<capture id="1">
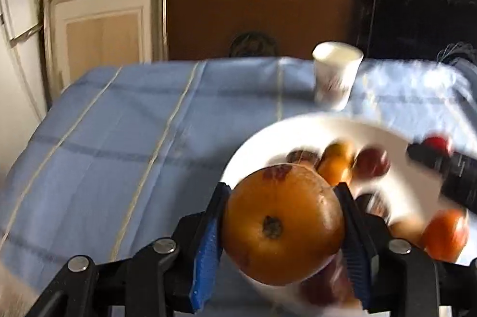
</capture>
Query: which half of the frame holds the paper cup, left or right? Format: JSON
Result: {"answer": "right"}
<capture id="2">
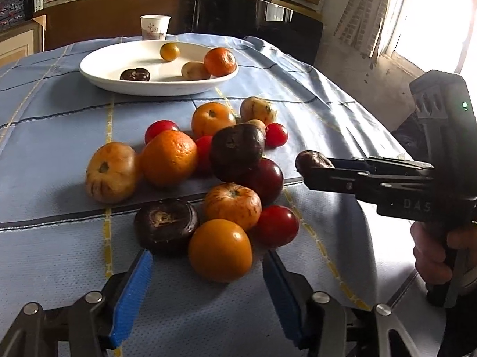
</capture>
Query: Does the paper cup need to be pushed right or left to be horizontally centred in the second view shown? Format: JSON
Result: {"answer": "right"}
